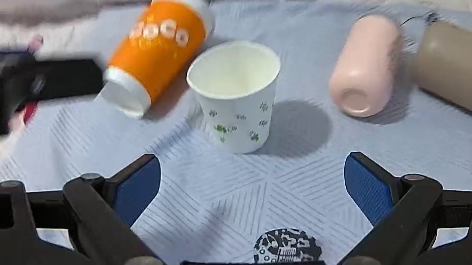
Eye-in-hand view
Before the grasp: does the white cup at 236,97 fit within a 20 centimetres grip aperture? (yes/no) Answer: yes
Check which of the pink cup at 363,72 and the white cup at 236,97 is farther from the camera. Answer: Between the white cup at 236,97 and the pink cup at 363,72, the one that lies farther from the camera is the pink cup.
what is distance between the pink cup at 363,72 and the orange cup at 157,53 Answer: The straight-line distance between the pink cup at 363,72 and the orange cup at 157,53 is 20 centimetres.
